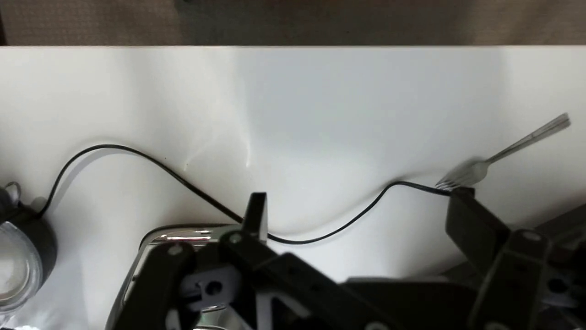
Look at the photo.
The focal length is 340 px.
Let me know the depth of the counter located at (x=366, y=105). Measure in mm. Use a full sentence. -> Seen from the camera, the counter located at (x=366, y=105) lies at a depth of 449 mm.
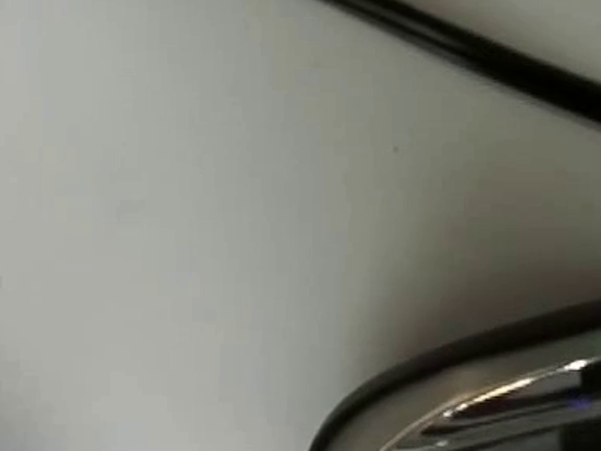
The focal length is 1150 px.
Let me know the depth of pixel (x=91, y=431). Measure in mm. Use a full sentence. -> Seen from the camera, pixel (x=91, y=431) lies at a depth of 285 mm.
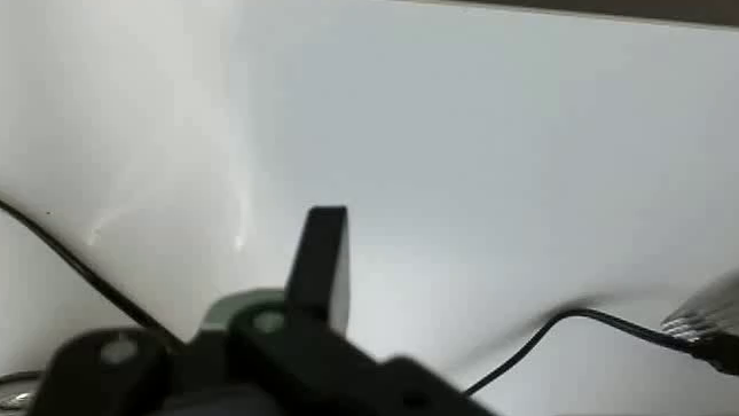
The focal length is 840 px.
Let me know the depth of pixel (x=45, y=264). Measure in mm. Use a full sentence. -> Seen from the camera, pixel (x=45, y=264) lies at a depth of 509 mm.
